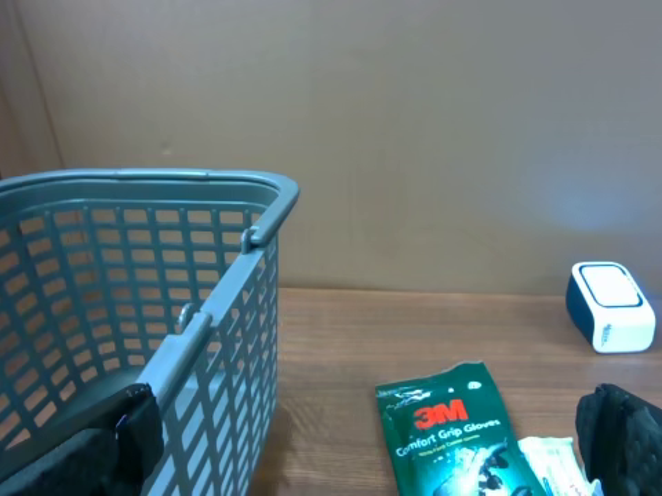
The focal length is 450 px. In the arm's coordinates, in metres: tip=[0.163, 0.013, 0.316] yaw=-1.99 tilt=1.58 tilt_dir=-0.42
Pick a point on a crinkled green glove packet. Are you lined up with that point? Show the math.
Crinkled green glove packet: pixel (450, 438)
Spot straight below the gripper: below the picture
Offset right in the picture ~ 0.078 m
Offset up in the picture ~ 0.257 m
Picture right, in the arm's axes = (cos(yaw), sin(yaw)) = (cos(-1.99), sin(-1.99)) = (-0.407, -0.913)
Picture up, in the arm's axes = (-sin(yaw), cos(yaw)) = (0.913, -0.407)
Move = offset right * picture right + offset up * picture up = 0.078 * (-0.407, -0.913) + 0.257 * (0.913, -0.407) = (0.203, -0.176) m
New position = tip + move = (0.163, 0.013) + (0.203, -0.176) = (0.366, -0.163) m
Length of the move = sqrt(0.203**2 + (-0.176)**2) = 0.269 m
Lined up (within 0.02 m)? 0.269 >= 0.02, so no
